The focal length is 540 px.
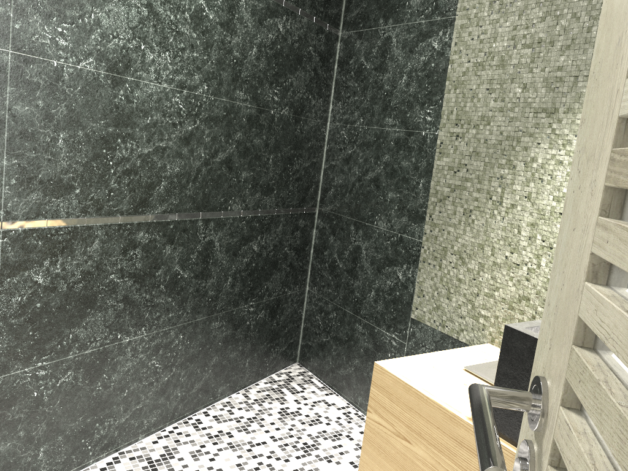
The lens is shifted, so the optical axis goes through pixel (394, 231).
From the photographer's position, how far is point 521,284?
2.25 meters

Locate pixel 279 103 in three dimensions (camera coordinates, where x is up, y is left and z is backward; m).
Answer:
(0.70, 0.63, -2.96)

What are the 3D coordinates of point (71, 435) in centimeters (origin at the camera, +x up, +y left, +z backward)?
(-82, 130, -216)

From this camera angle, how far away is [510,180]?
2311 mm

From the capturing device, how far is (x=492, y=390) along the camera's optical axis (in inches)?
24.1

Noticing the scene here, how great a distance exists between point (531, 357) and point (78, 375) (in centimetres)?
178

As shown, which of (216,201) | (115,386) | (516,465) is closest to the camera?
(516,465)

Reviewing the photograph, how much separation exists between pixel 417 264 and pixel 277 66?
51.3 inches

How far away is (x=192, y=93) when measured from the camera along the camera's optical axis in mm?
2392

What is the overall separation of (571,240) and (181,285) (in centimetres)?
231

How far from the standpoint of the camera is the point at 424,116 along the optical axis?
2.75 meters

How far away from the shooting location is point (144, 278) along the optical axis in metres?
2.34

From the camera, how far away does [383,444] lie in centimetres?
192

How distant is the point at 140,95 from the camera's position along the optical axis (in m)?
2.15

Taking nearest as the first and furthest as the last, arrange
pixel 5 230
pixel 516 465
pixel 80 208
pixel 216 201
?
pixel 516 465 < pixel 5 230 < pixel 80 208 < pixel 216 201

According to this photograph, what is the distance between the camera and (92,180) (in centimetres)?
203

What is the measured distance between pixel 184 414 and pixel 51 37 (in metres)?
1.85

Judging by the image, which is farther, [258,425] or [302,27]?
[302,27]

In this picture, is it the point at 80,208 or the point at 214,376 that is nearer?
the point at 80,208

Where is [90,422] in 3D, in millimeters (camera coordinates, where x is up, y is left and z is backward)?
(-795, 1267, -2233)

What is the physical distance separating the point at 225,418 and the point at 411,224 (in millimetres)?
1415

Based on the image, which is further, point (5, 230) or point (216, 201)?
point (216, 201)

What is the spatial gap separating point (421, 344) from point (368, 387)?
21.1 inches
